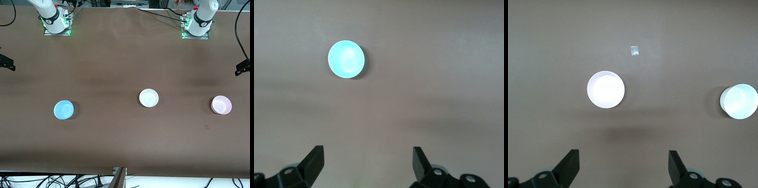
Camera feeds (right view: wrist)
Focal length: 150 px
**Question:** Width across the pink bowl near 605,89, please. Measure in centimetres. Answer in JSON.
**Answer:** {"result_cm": 12.4}

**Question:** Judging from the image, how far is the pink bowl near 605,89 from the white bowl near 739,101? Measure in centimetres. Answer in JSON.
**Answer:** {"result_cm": 47.6}

